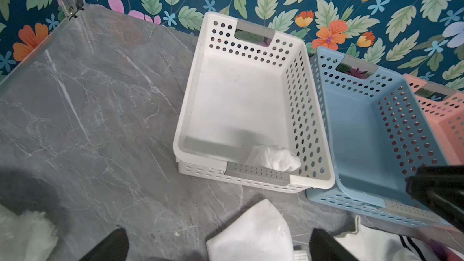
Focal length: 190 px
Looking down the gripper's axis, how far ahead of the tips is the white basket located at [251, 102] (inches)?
11.9 inches

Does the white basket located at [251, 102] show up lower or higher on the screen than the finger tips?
higher

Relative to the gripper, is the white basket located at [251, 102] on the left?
no

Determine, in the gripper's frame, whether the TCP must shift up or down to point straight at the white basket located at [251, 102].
down

